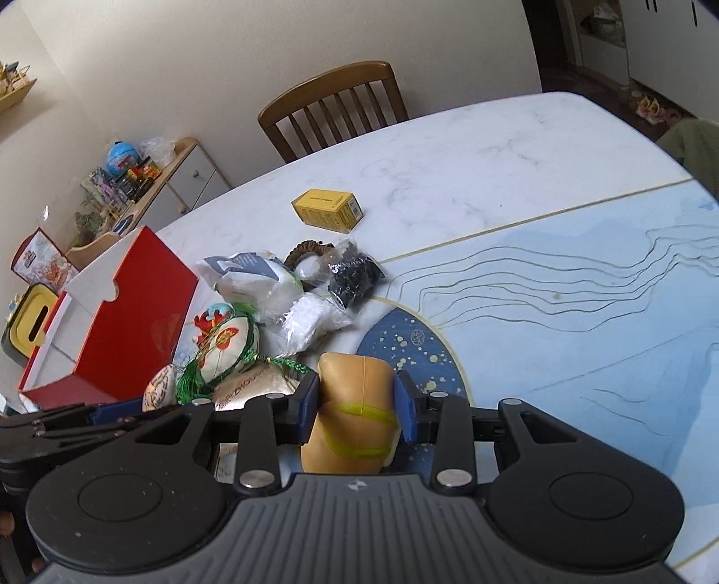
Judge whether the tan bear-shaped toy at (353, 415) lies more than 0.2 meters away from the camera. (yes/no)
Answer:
No
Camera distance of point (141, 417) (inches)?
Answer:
Roughly 6.7 inches
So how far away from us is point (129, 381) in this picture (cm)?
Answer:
Roughly 27.1 centimeters
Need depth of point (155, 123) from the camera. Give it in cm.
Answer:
Roughly 98.1 centimeters
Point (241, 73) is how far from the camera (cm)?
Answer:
Roughly 89.9 centimeters
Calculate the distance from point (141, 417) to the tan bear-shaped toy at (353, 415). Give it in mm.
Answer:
Roughly 142 millimeters
